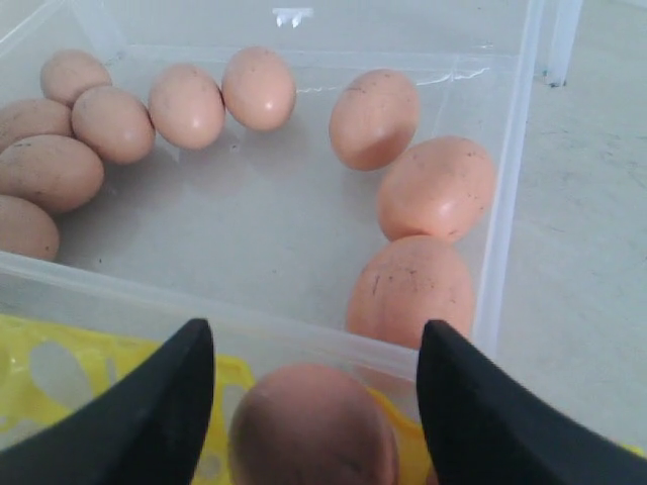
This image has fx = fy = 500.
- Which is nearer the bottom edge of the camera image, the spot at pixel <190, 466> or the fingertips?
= the spot at pixel <190, 466>
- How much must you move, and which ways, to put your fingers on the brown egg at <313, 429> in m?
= 0.001 to the left / 0.012 down / 0.012 back
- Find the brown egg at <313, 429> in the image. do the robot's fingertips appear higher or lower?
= higher
